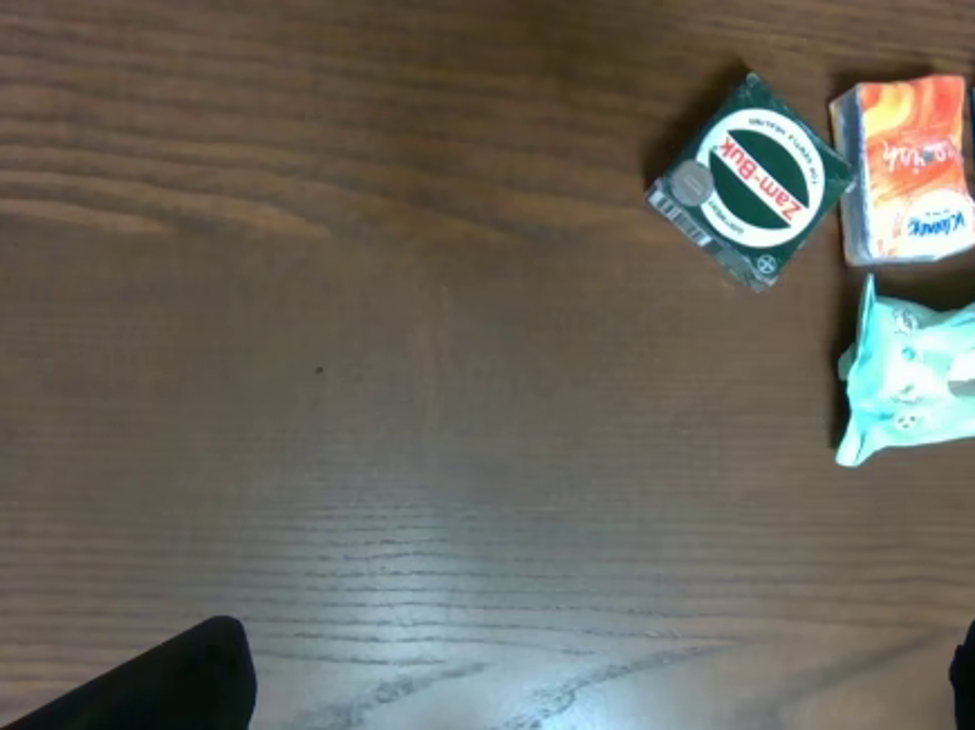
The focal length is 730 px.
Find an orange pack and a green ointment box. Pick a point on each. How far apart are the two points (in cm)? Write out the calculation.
Orange pack: pixel (897, 122), depth ≈ 29.7 cm
Green ointment box: pixel (749, 191), depth ≈ 29.5 cm
Gap across the image ≈ 6.8 cm
Depth gap = 29.7 − 29.5 = 0.2 cm
Straight-line distance = √(gap across the image² + depth gap²) = √(6.8² + 0.2²) = 6.8 cm
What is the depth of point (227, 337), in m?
0.291
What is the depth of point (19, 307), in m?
0.279
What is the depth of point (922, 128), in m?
0.299
